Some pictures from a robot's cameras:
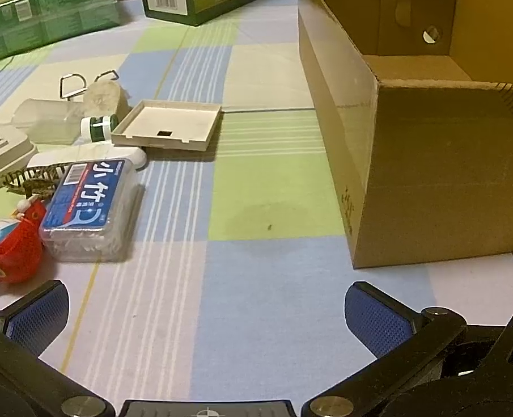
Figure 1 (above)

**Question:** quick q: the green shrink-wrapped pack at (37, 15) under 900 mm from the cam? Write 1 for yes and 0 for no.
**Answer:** 1

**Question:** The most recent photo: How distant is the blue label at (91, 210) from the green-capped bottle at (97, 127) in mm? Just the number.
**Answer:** 127

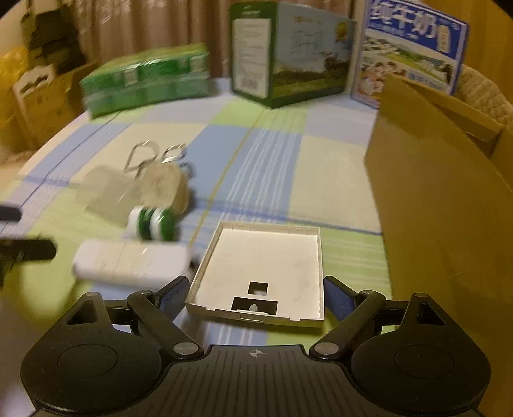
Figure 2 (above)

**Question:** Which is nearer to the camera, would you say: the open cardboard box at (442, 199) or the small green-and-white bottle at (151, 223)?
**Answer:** open cardboard box

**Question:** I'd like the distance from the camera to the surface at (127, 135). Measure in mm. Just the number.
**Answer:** 334

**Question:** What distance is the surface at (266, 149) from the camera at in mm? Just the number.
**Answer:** 301

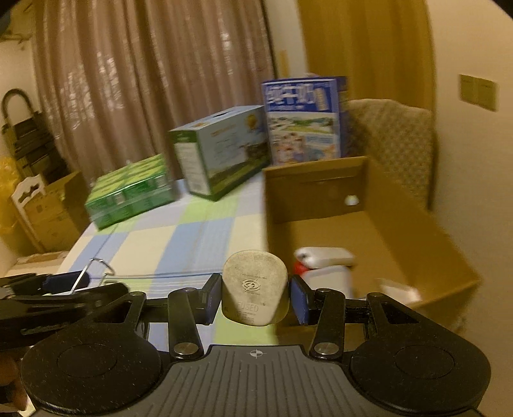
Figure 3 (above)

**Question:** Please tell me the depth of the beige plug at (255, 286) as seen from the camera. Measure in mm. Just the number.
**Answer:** 131

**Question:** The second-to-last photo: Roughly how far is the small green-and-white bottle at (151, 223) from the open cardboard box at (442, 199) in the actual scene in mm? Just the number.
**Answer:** 208

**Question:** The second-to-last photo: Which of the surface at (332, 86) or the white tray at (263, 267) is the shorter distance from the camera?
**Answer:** white tray at (263, 267)

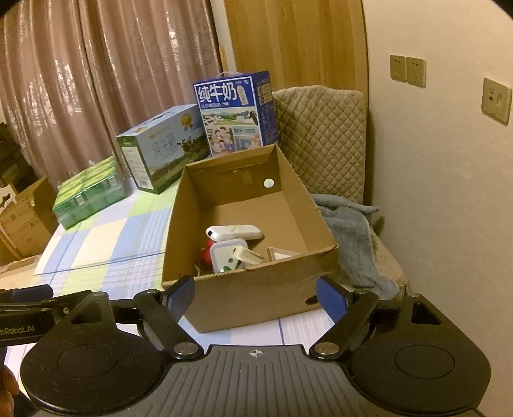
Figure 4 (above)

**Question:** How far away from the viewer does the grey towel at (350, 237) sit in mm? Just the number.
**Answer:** 771

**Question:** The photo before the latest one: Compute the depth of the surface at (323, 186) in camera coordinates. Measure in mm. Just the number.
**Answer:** 460

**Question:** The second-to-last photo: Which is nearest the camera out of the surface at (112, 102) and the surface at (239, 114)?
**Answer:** surface at (239, 114)

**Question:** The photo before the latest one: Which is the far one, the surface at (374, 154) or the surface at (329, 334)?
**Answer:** surface at (374, 154)

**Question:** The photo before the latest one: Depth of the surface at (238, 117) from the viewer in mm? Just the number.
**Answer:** 621

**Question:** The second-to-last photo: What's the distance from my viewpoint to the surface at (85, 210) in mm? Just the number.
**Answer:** 1153

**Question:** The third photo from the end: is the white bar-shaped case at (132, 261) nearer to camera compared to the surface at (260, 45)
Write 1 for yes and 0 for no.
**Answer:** 1

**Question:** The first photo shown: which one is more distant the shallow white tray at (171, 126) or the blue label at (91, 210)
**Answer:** shallow white tray

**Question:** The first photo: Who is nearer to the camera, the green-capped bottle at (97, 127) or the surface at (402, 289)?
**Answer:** surface at (402, 289)

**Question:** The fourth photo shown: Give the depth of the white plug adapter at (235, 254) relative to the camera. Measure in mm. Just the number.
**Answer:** 355

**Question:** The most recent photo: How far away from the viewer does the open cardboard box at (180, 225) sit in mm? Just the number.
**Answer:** 396

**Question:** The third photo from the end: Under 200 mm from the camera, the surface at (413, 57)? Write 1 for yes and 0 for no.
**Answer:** 0

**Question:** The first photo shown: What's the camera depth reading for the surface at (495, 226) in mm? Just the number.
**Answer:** 248

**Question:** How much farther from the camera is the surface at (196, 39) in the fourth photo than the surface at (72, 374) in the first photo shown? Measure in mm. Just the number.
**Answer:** 979

